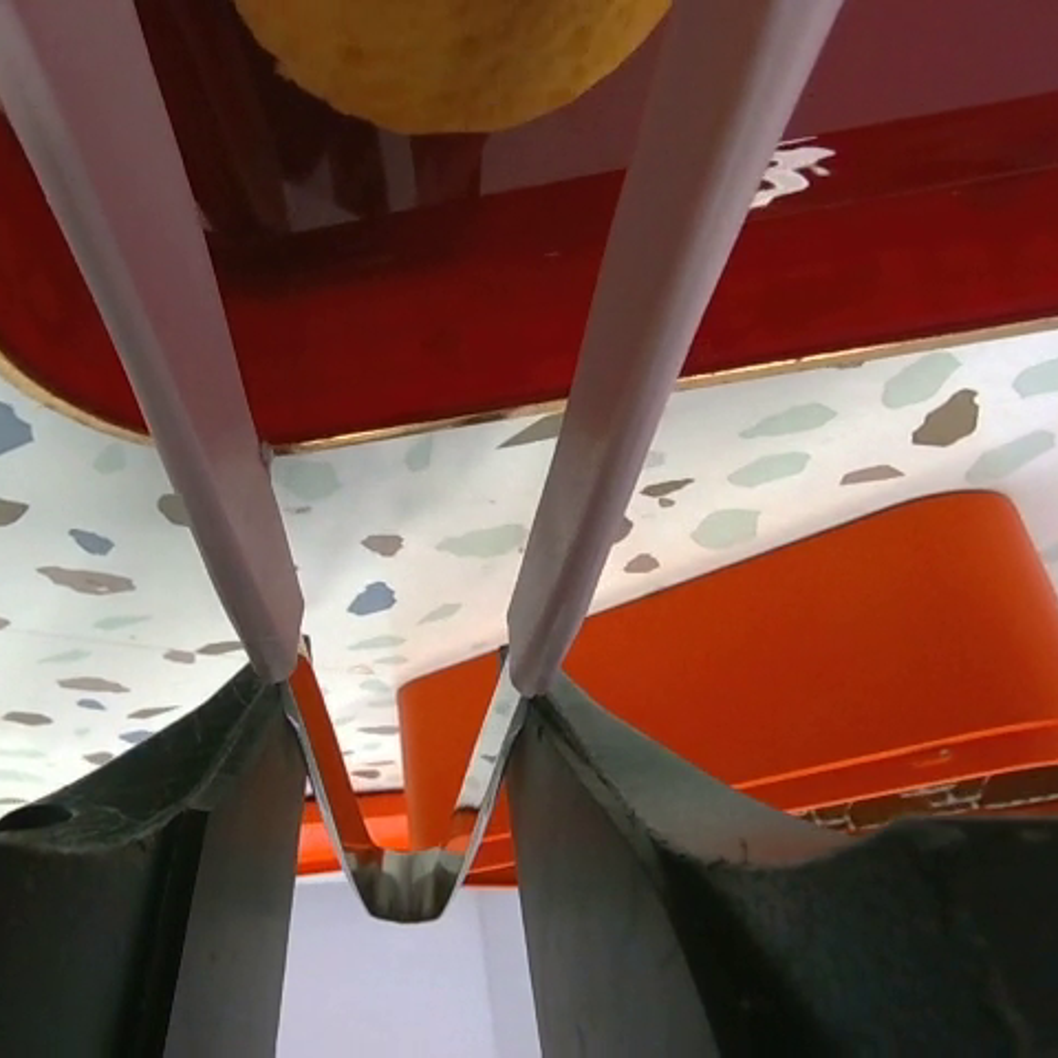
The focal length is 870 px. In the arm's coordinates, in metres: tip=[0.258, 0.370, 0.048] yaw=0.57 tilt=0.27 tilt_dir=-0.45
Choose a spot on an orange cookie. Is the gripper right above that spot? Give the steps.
Orange cookie: at (411, 67)
Where the gripper would land: (379, 479)
Error right in the picture ~ 0.004 m
Error up in the picture ~ 0.094 m
Picture right, in the arm's axes = (cos(yaw), sin(yaw)) = (cos(0.57), sin(0.57)) = (0.842, 0.540)
Picture up, in the arm's axes = (-sin(yaw), cos(yaw)) = (-0.540, 0.842)
Move = error right * picture right + error up * picture up = 0.004 * (0.842, 0.540) + 0.094 * (-0.540, 0.842) = (-0.047, 0.081) m
Target = tip + move = (0.258, 0.370) + (-0.047, 0.081) = (0.211, 0.451) m
Length of the move = sqrt((-0.047)**2 + 0.081**2) = 0.094 m
Lined up (within 0.02 m)? 0.094 >= 0.02, so no
